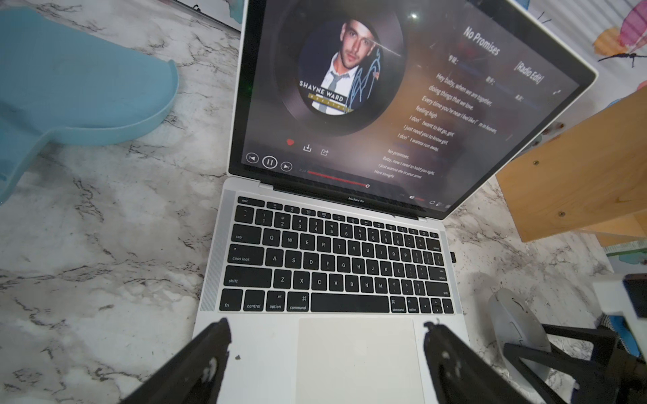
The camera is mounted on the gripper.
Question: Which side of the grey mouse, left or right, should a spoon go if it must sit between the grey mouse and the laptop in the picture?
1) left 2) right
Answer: 1

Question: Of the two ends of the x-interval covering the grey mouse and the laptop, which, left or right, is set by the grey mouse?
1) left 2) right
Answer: 2

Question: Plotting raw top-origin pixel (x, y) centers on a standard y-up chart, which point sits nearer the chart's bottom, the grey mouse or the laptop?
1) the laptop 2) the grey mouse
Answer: 1

